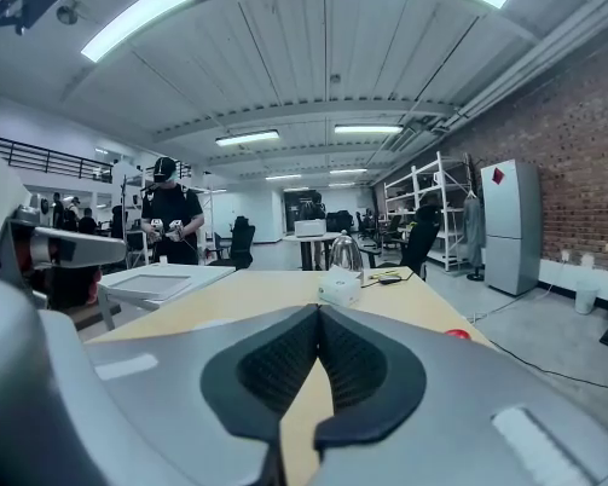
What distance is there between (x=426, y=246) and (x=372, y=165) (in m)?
3.859

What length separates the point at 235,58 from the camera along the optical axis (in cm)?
137.5

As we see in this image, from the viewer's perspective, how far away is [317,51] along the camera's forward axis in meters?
1.339

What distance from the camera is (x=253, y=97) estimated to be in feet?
7.000

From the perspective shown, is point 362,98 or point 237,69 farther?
point 362,98

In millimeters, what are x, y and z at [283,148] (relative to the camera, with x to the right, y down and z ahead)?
(-544, -2331, 4153)

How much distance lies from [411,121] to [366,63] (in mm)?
1843

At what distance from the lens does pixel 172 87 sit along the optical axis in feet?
5.349

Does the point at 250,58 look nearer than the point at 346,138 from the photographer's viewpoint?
Yes

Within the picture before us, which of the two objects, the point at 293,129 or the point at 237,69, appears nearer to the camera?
the point at 237,69

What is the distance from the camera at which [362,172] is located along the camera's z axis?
4.629m

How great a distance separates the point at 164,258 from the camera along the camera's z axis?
48.52 inches

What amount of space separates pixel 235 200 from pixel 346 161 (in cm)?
342.9

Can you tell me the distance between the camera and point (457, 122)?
6.507 feet

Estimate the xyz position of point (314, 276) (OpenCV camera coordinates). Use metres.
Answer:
(0.054, 0.171, 0.939)

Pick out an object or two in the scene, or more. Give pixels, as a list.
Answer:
- apple (456,334)

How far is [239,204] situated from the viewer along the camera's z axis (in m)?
5.282

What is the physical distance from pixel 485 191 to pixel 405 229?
2387mm
